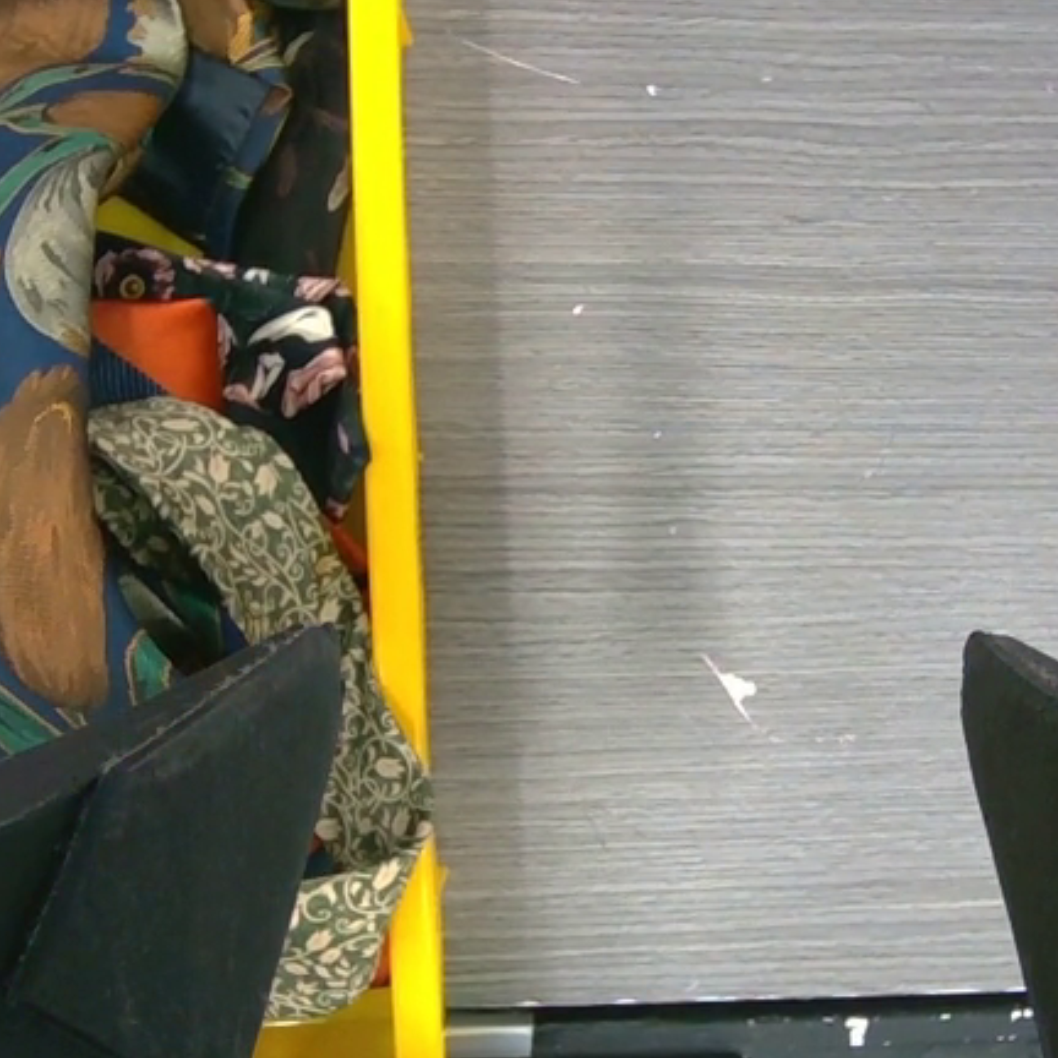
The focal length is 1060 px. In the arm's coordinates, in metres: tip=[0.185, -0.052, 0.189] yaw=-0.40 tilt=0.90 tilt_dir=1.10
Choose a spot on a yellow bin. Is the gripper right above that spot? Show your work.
Yellow bin: at (373, 300)
Where the gripper would land: (603, 599)
Gap right in the image ≈ -0.060 m
Gap up in the image ≈ 0.077 m
Image right, in the arm's axes = (cos(yaw), sin(yaw)) = (cos(-0.40), sin(-0.40)) = (0.921, -0.389)
Image up, in the arm's axes = (-sin(yaw), cos(yaw)) = (0.389, 0.921)
Move = gap right × image right + gap up × image up = -0.060 × (0.921, -0.389) + 0.077 × (0.389, 0.921) = (-0.025, 0.094) m
Goal = tip + move = (0.185, -0.052) + (-0.025, 0.094) = (0.160, 0.042) m
Length of the move = √((-0.025)² + 0.094²) = 0.097 m
Lined up (within 0.02 m)? 0.097 ≥ 0.02, so no
